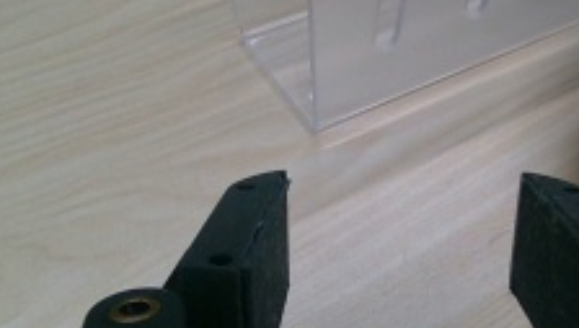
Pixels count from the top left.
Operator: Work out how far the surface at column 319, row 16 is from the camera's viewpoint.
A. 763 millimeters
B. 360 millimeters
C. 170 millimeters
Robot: C
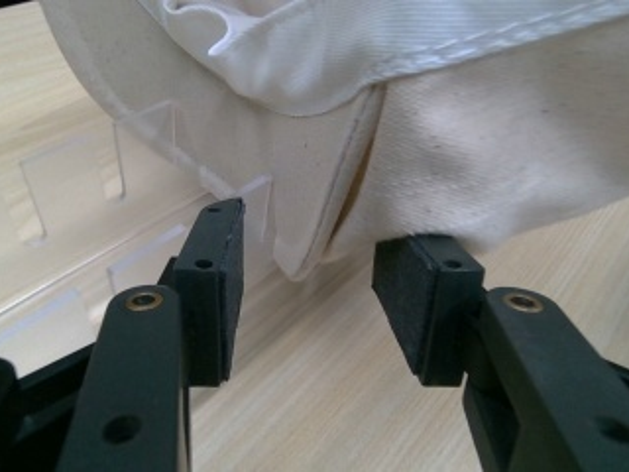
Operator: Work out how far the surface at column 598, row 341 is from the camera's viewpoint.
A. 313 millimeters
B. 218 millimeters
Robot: B
